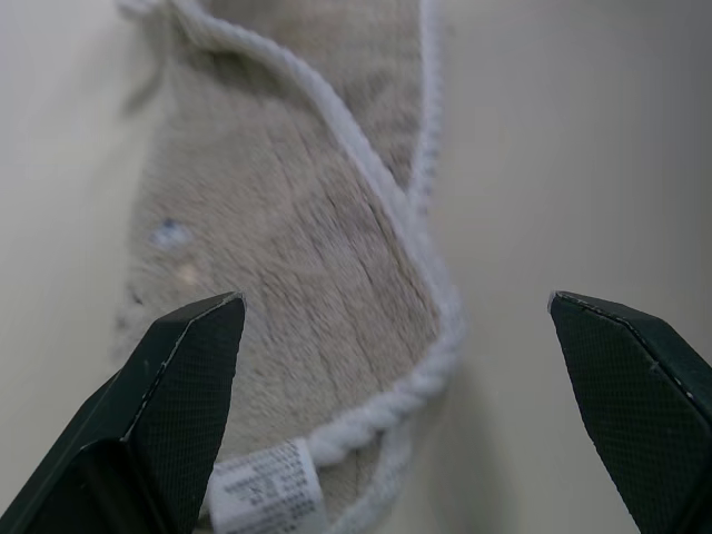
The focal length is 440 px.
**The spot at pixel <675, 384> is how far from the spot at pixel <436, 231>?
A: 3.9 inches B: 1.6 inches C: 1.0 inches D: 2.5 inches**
A

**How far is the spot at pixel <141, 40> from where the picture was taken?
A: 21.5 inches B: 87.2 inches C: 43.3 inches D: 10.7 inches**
D

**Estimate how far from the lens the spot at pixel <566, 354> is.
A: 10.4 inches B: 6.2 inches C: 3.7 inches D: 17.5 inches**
C

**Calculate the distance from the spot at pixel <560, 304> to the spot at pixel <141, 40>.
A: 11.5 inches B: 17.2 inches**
A

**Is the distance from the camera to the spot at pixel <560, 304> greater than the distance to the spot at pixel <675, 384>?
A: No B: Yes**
B

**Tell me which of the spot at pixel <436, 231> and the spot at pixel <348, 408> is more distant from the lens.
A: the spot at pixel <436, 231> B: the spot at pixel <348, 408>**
A

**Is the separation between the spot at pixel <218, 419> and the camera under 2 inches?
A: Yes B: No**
B

